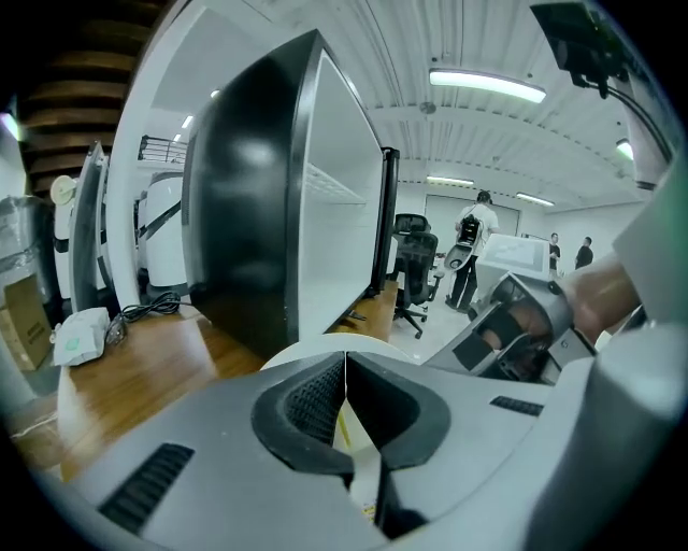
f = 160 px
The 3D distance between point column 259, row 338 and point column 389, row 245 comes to 58.9 centimetres.
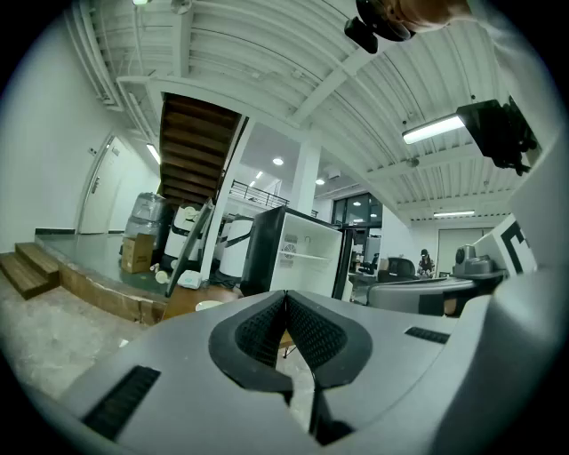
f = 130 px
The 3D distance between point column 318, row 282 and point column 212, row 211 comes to 143.4 centimetres.
